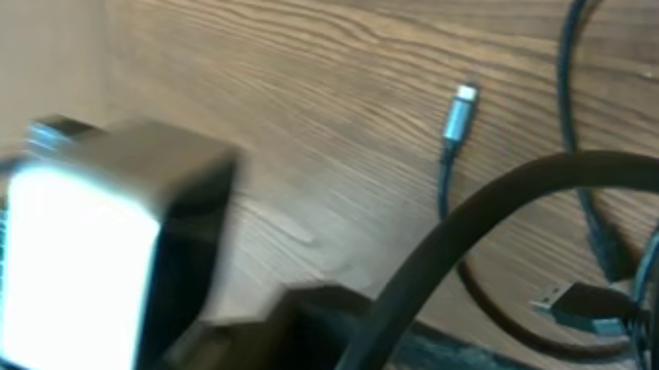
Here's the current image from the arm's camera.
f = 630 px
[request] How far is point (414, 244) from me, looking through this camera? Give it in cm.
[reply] 36
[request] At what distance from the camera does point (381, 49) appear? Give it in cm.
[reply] 36
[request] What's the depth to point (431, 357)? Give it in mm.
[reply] 174
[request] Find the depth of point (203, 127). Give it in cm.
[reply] 57
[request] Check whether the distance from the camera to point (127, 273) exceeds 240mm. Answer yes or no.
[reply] no
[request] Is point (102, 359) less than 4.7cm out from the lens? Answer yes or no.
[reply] no
